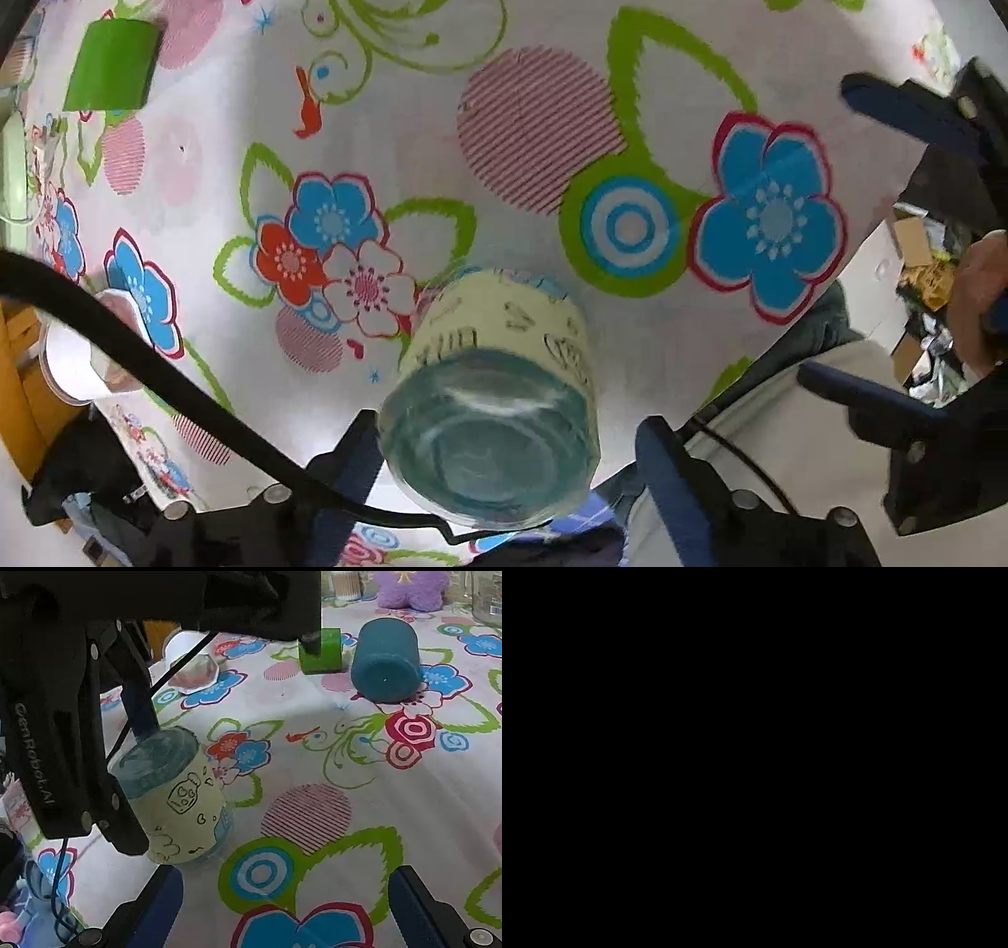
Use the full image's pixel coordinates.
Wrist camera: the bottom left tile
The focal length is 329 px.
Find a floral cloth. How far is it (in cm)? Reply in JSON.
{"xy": [473, 766], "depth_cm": 21.2}
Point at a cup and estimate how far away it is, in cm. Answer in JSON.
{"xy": [176, 803], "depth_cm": 17.2}
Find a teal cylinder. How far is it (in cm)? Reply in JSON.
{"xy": [386, 666], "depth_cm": 26.2}
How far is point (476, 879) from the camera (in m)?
0.155
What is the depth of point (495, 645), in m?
0.348
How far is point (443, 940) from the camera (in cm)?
7.2
